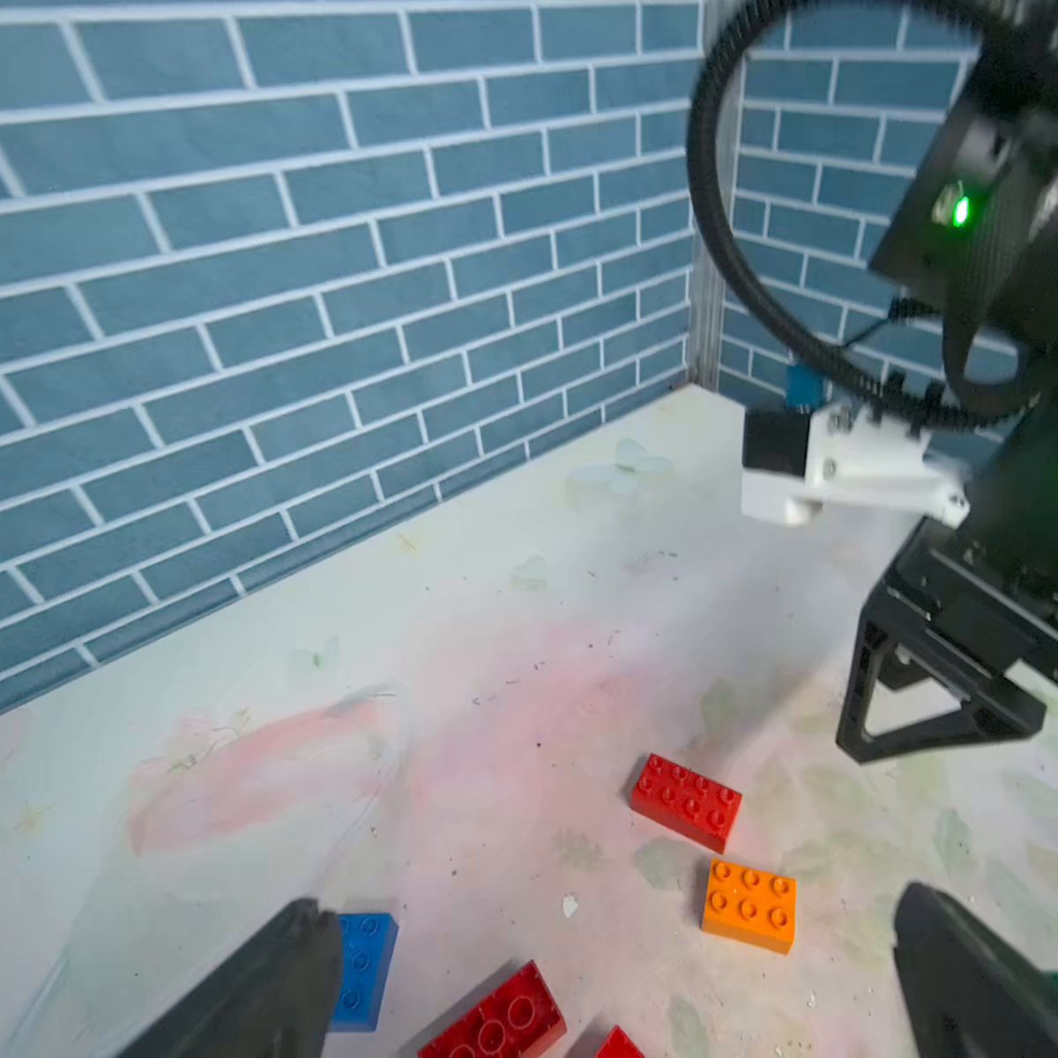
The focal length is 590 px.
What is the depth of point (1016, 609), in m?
0.190
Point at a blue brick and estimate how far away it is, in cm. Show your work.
Pixel: (309, 46)
Edge pixels: (247, 52), (403, 40)
Apparent size = √((403 − 247)² + (52 − 40)²) = 156 px
True size ≈ 11.0 cm
Distance from the camera = focal length × true size ÷ apparent size = 590 × 11.0 ÷ 156 = 41.6 cm
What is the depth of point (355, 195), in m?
0.477
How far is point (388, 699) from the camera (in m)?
0.449
